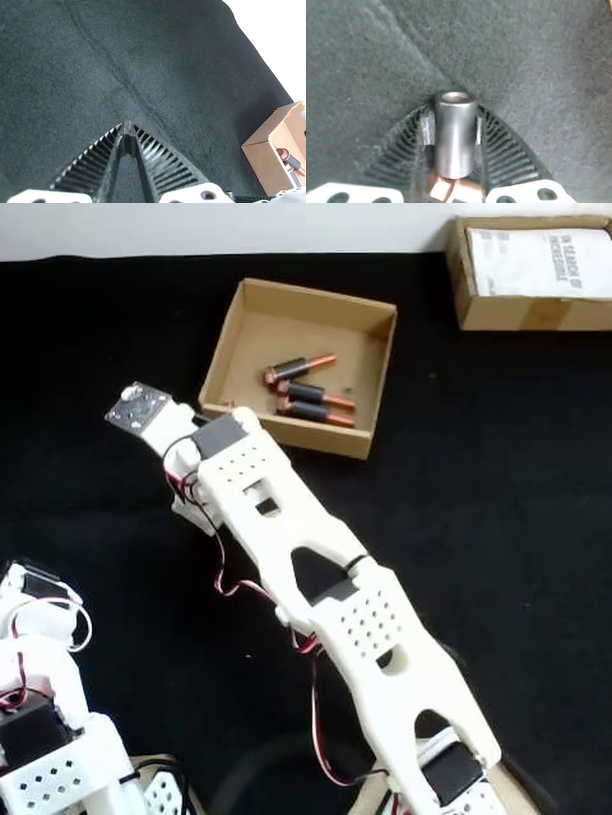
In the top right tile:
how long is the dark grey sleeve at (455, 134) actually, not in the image That's around 0.042 m.
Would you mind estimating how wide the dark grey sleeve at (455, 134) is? The dark grey sleeve at (455, 134): about 0.020 m.
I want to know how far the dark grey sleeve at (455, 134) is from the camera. It's 0.119 m away.
